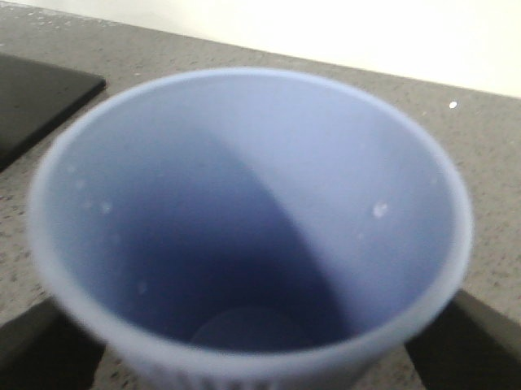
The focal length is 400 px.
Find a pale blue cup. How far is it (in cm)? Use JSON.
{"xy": [245, 220], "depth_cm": 13.4}
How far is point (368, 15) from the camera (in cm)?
31.4
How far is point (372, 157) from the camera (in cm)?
10.0
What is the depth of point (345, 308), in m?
0.126
